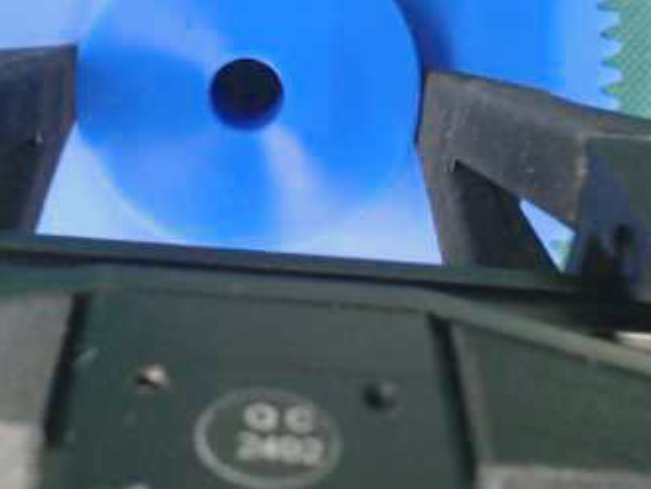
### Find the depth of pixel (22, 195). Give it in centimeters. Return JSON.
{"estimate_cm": 17.0}

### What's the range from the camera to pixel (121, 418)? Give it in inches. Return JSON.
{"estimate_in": 3.4}

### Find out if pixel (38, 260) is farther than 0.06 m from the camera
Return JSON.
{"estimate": true}

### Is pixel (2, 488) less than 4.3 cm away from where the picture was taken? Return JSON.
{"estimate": false}

